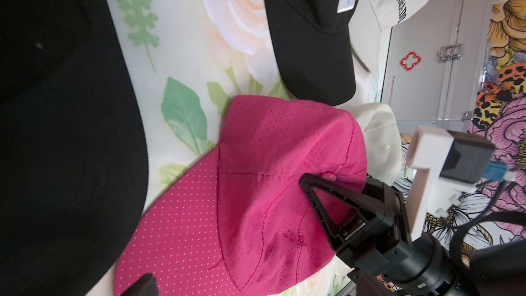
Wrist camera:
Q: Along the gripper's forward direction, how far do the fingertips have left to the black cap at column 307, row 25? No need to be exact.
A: about 19 centimetres
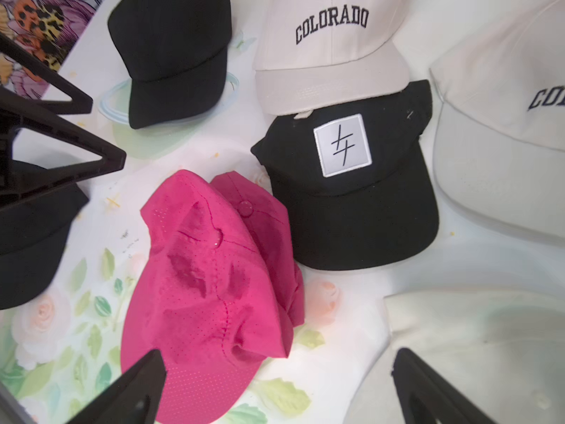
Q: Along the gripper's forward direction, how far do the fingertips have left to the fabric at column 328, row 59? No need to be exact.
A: about 28 centimetres
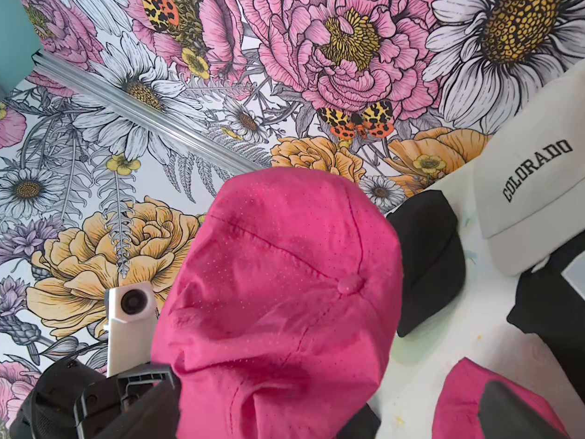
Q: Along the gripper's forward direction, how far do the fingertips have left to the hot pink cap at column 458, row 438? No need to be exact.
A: about 10 centimetres
